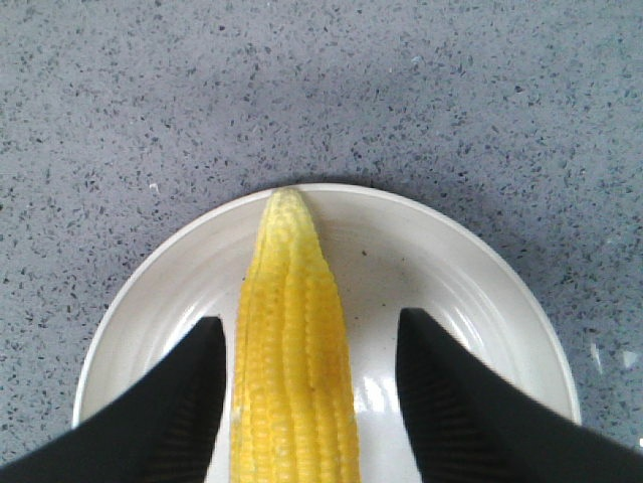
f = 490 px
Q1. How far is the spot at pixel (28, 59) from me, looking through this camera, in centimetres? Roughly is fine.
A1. 25 centimetres.

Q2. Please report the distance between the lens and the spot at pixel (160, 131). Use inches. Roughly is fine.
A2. 9 inches.

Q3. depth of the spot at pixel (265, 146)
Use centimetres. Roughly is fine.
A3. 23 centimetres.

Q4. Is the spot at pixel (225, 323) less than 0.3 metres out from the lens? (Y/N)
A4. Y.

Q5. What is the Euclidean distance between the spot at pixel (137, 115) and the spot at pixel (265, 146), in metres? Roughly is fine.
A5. 0.06 metres.

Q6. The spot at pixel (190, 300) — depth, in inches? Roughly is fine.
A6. 8 inches.

